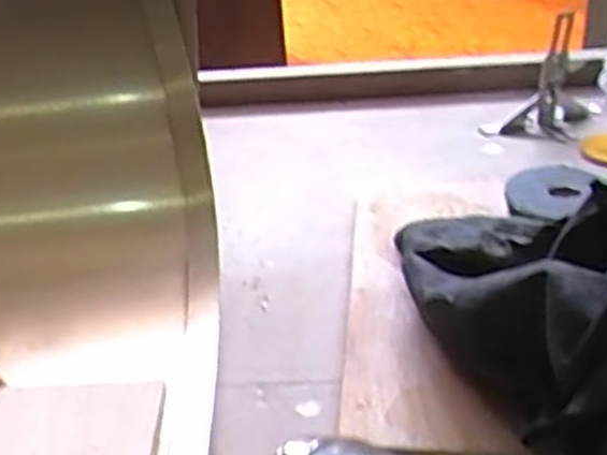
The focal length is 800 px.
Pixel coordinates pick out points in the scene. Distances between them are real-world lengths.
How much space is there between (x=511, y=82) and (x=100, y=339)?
893 mm

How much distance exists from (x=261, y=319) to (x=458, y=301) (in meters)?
0.206

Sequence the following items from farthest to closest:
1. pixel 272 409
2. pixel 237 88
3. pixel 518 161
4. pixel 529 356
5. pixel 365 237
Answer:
pixel 237 88
pixel 518 161
pixel 365 237
pixel 272 409
pixel 529 356

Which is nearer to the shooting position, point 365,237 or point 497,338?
point 497,338

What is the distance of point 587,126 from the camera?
114.8 centimetres

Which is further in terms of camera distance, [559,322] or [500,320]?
[500,320]

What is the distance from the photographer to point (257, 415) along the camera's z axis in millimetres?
601

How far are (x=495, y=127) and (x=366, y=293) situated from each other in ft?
1.647

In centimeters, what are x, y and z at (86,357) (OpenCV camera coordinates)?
(-17.8, 10.7, 65.2)

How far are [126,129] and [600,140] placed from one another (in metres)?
0.697

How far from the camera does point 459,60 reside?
1264 mm

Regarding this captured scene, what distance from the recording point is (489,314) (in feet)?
1.799

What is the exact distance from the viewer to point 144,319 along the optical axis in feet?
2.104

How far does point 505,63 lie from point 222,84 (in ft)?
1.493

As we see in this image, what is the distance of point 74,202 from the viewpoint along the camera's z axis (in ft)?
2.116

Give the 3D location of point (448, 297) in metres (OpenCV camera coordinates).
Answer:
(0.103, 0.050, 0.570)

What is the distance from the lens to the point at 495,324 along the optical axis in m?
0.548

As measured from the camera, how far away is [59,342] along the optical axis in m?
0.654

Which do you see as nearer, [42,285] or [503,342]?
[503,342]

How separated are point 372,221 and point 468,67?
54.0 centimetres

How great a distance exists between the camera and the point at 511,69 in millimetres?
1283

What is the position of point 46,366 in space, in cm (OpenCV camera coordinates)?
(-21.1, 11.5, 65.5)

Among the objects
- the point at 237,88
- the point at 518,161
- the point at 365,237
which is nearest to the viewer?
the point at 365,237
